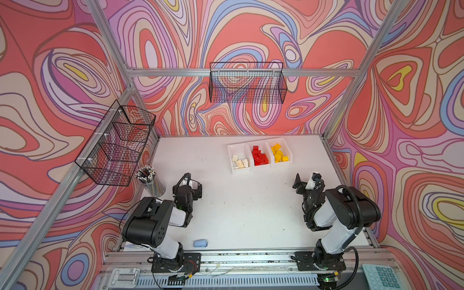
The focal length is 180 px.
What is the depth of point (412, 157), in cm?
66.5
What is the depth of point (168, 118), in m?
1.170
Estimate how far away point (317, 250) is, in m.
0.673
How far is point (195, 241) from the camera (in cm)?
79.1
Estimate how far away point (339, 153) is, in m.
1.132
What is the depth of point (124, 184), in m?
0.700
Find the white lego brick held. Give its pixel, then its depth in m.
(240, 164), 1.064 m
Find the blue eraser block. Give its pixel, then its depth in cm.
(197, 243), 78.3 cm
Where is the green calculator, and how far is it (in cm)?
(378, 277), 69.9 cm
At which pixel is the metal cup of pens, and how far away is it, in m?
(146, 175), 0.854 m
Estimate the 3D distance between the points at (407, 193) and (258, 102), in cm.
81.6
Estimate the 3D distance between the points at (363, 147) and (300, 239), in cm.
57.1
